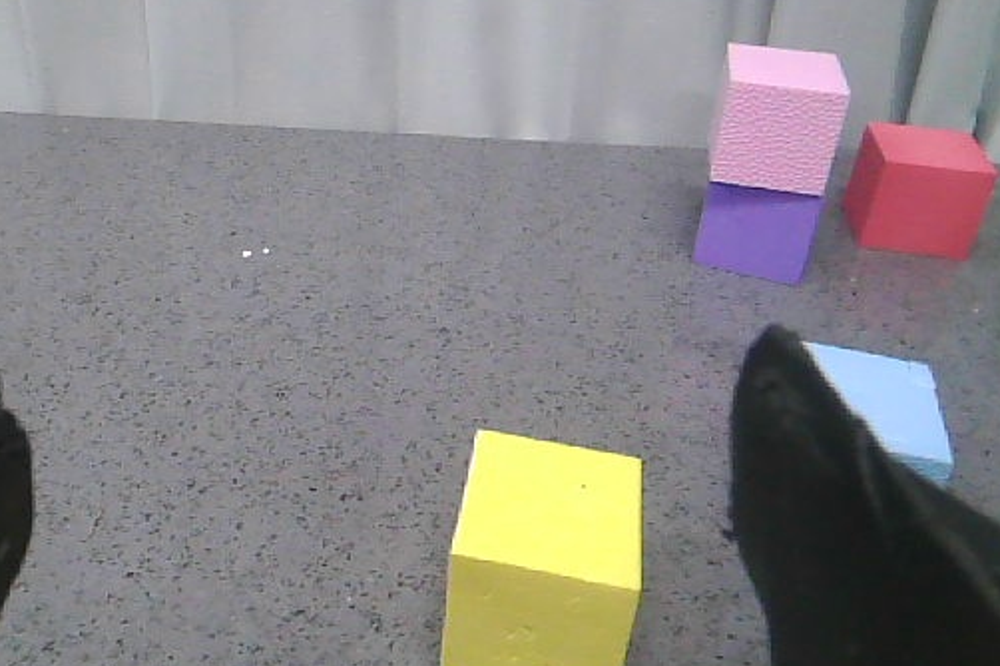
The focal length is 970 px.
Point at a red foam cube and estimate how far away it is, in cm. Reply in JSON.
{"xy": [919, 188], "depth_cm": 58.0}
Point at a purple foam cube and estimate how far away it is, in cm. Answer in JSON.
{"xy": [757, 232], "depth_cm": 56.0}
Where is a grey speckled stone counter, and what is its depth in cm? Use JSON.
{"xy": [265, 318], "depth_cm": 52.5}
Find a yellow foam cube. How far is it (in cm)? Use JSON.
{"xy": [544, 593], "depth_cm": 31.1}
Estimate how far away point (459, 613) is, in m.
0.324
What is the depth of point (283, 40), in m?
0.708
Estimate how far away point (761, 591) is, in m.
0.093
